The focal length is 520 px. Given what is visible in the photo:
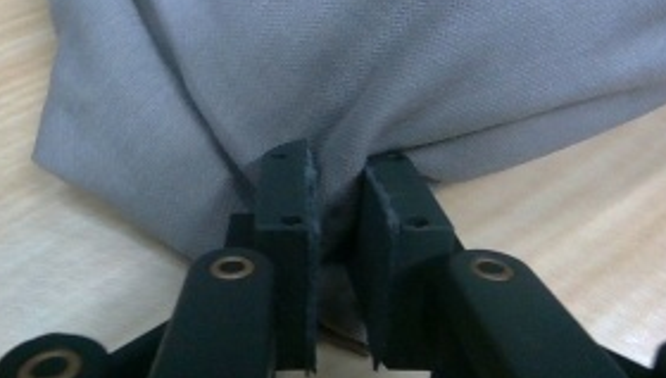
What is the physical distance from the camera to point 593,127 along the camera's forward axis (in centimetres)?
10.5

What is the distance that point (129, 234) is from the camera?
11.0 cm

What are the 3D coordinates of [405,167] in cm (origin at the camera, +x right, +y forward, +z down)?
(1.2, 9.2, -0.4)

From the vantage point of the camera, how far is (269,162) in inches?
3.38

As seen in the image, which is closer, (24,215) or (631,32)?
(631,32)

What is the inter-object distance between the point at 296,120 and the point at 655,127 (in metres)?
0.101

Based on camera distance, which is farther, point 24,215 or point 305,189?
point 24,215

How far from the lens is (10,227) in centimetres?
10.7

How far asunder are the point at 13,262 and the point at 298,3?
0.081 m

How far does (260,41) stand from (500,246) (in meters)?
0.071

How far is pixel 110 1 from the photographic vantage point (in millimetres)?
97

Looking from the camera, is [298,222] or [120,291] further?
[120,291]

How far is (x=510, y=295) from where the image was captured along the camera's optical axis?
0.220 ft

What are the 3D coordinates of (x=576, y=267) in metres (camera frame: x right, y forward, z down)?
(0.053, 0.120, 0.017)

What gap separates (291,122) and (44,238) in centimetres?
6.3

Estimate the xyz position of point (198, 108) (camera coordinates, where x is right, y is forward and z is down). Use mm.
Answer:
(-24, 91, -15)

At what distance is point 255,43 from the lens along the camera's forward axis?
8.5 cm

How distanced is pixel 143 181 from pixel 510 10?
0.225 ft

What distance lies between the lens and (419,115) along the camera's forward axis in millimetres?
89

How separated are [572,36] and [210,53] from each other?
0.059 m

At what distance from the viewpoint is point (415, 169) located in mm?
91
